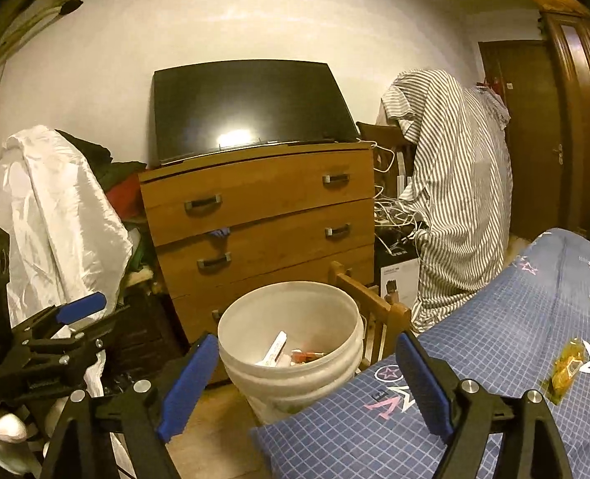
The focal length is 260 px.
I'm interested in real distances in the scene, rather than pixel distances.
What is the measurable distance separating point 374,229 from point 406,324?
679mm

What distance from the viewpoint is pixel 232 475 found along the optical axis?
491 millimetres

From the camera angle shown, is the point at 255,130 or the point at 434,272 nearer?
the point at 255,130

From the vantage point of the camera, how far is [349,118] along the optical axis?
3.656ft

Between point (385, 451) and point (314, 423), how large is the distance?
0.09 metres

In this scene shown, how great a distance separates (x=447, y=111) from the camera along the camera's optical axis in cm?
108.4

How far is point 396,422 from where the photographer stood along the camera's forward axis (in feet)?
0.71

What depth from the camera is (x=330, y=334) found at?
502 mm

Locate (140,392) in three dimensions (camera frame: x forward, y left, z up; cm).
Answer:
(6.5, 5.5, -5.1)

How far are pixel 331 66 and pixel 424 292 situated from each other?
1.28 metres

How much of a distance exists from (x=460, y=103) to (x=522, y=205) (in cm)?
143.6

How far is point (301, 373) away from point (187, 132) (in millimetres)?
896

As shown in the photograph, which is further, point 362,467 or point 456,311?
point 456,311

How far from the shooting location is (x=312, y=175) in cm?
81.0

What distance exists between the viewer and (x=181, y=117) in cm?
83.7

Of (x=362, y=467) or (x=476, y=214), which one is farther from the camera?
(x=476, y=214)

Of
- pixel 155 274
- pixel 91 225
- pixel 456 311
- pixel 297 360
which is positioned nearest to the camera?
pixel 456 311

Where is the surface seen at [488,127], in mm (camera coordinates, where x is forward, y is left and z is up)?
(1317, -1369, 857)

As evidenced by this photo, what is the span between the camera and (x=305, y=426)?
23.8 centimetres

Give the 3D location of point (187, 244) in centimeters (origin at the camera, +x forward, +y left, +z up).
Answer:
(71.1, 31.7, -0.8)

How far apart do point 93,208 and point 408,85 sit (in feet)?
5.44

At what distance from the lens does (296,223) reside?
83.6 cm

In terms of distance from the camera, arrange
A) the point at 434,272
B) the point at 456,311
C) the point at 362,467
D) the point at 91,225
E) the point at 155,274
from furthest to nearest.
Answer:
the point at 434,272
the point at 155,274
the point at 91,225
the point at 456,311
the point at 362,467
